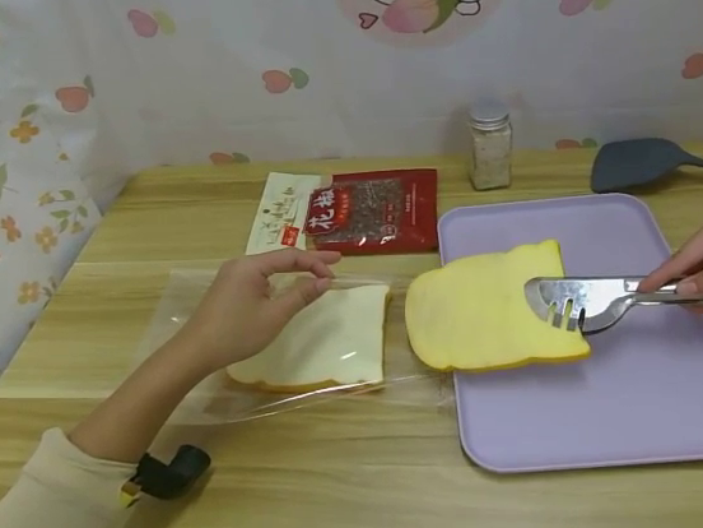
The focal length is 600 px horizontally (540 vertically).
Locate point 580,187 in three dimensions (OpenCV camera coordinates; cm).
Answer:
(25.6, -9.4, 64.1)

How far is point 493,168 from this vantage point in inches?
24.68

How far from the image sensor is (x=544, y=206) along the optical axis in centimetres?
61.1

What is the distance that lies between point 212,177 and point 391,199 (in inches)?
9.50

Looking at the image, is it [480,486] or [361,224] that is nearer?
[480,486]

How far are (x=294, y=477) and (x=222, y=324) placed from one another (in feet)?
0.462

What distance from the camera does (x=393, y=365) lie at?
1.686ft

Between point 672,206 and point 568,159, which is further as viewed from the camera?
point 568,159

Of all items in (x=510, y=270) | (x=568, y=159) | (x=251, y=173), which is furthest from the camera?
(x=251, y=173)

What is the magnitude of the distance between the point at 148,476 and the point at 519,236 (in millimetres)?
385

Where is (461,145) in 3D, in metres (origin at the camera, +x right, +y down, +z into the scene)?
(0.132, -0.158, 0.696)

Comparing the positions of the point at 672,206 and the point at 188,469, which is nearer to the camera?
the point at 188,469

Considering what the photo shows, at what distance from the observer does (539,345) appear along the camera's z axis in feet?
1.496

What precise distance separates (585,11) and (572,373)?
0.374 meters

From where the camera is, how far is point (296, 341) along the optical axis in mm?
533

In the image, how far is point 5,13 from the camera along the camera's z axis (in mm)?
520

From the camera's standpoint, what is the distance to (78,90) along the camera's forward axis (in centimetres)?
61.2

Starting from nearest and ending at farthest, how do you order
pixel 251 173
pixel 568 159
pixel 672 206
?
pixel 672 206 < pixel 568 159 < pixel 251 173

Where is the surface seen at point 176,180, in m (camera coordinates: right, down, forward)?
(-0.217, -0.118, 0.763)

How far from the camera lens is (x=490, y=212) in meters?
0.615

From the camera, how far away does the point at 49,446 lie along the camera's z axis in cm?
40.3

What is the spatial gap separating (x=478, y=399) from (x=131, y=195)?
51.2 cm

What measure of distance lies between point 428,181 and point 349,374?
27.9cm
